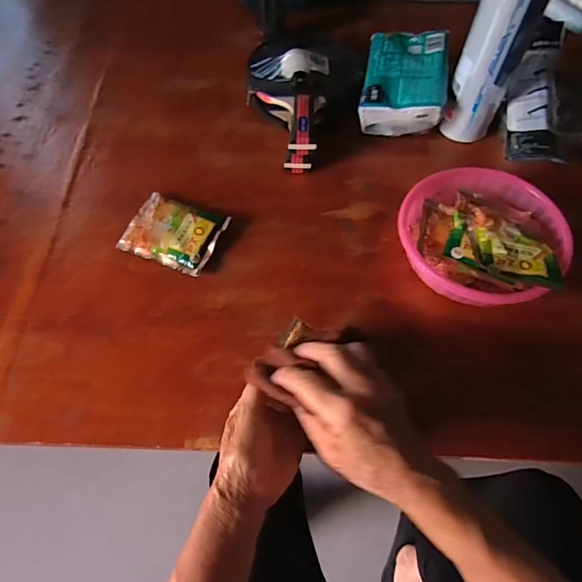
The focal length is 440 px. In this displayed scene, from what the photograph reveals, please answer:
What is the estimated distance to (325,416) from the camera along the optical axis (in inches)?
12.55

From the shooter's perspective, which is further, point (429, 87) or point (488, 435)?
point (429, 87)

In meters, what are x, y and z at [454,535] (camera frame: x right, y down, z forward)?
(0.108, 0.161, 0.289)

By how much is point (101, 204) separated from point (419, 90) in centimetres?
42.1

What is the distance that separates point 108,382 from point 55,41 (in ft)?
2.056

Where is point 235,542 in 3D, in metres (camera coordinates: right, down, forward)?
(-0.041, 0.187, 0.320)

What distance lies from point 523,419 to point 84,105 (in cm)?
69.8

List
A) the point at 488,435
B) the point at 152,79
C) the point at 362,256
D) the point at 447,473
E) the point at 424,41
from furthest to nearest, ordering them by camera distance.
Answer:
1. the point at 152,79
2. the point at 424,41
3. the point at 362,256
4. the point at 488,435
5. the point at 447,473

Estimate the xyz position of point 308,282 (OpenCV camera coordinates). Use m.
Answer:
(0.019, -0.009, 0.494)

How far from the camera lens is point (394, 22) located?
71.8cm

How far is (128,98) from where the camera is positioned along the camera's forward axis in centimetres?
65.0

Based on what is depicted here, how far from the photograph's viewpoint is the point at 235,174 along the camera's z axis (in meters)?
0.574

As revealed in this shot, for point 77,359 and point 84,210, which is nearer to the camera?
point 77,359

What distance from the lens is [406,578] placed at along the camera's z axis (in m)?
0.714

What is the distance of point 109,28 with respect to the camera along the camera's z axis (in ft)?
2.388

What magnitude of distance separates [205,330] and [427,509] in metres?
0.268

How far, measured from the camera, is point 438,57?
22.49 inches

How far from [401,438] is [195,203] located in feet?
1.193

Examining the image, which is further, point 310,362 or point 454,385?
point 454,385

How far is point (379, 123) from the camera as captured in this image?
577 millimetres

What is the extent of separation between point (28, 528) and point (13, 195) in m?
0.824

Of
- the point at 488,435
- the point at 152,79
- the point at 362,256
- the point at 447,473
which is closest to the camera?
the point at 447,473

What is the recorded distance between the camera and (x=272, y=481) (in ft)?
1.159
